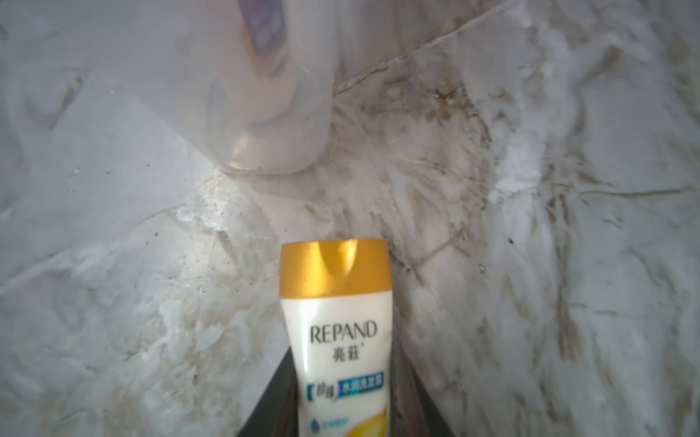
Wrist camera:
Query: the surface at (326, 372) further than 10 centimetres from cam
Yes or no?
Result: no
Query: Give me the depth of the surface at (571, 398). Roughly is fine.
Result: around 12 centimetres
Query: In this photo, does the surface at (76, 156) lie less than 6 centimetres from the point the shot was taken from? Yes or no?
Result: no
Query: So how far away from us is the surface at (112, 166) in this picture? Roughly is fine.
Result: around 12 centimetres
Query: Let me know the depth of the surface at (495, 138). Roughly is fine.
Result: around 14 centimetres
